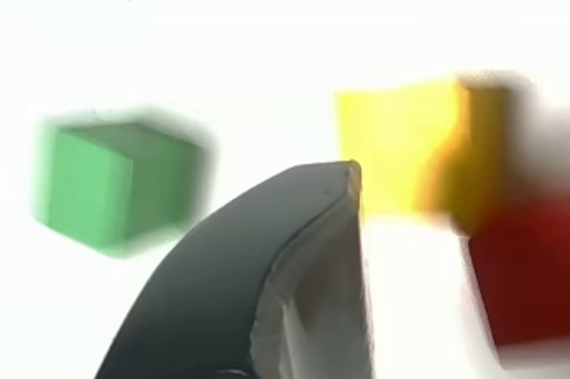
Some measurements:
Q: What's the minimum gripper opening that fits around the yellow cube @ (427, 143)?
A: About 36 millimeters.
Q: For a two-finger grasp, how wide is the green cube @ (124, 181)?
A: About 58 millimeters.
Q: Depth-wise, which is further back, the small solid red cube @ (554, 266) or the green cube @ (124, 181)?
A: The green cube.
